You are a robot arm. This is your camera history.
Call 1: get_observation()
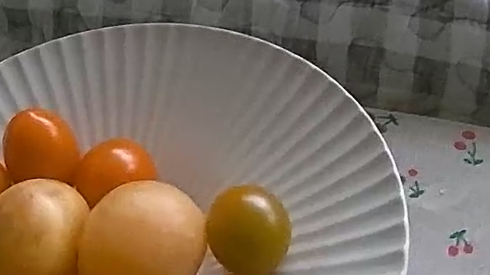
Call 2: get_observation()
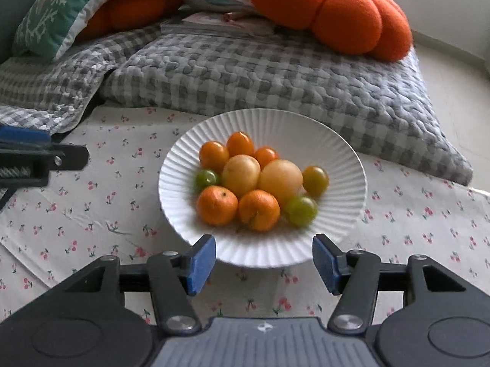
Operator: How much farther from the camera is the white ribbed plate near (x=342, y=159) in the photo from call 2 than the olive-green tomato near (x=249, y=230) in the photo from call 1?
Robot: 10.7 centimetres.
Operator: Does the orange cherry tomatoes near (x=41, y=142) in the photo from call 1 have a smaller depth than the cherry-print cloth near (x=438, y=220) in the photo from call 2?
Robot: Yes.
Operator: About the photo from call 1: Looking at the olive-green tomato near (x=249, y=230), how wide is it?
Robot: 2.9 centimetres.
